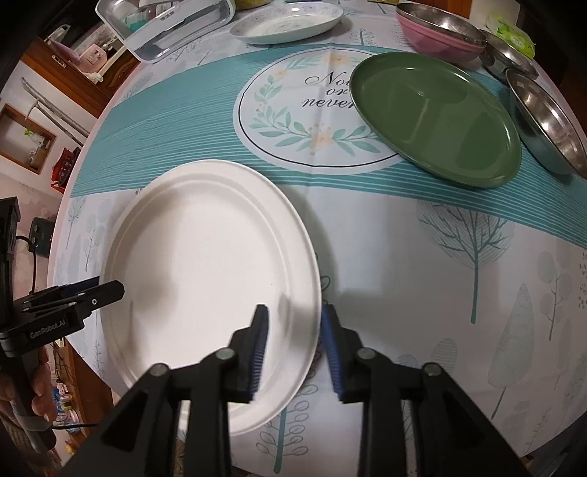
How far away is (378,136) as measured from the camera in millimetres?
156

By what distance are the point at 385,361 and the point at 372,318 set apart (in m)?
0.065

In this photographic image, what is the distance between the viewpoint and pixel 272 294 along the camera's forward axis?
0.469 feet

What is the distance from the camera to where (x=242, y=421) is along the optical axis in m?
0.119

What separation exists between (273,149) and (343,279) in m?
0.119

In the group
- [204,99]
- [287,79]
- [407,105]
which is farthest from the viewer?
[204,99]

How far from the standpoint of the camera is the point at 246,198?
153 millimetres

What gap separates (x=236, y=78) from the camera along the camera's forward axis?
20.8cm

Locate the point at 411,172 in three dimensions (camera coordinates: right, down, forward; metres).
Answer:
(0.088, -0.061, 0.146)

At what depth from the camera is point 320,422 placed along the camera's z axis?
12.7cm

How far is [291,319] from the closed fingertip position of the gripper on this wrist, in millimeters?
4

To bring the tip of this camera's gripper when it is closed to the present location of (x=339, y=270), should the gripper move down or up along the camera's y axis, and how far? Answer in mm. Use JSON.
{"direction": "up", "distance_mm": 25}

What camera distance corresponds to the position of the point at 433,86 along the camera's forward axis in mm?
149

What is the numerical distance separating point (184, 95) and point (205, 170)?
0.182m

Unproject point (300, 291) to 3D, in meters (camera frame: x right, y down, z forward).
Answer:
(0.003, 0.023, 0.131)

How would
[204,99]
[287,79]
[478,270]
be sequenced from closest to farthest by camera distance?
[478,270] < [287,79] < [204,99]

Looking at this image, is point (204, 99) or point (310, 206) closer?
point (310, 206)

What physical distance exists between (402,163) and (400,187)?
0.88 inches

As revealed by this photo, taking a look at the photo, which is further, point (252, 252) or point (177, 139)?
point (177, 139)

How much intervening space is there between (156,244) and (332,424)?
21.0 cm

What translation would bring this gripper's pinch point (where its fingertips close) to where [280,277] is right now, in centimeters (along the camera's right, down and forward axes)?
(-1.0, -2.1, 1.2)

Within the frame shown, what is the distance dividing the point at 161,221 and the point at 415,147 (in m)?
0.230

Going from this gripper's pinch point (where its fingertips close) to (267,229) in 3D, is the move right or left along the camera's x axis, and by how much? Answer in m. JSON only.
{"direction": "left", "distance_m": 0.019}

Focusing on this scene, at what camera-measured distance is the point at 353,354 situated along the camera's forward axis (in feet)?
0.263

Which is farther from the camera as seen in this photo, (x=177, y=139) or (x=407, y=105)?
(x=177, y=139)

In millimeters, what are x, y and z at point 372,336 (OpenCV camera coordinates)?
(51, 55, 133)

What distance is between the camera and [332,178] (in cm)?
15.8
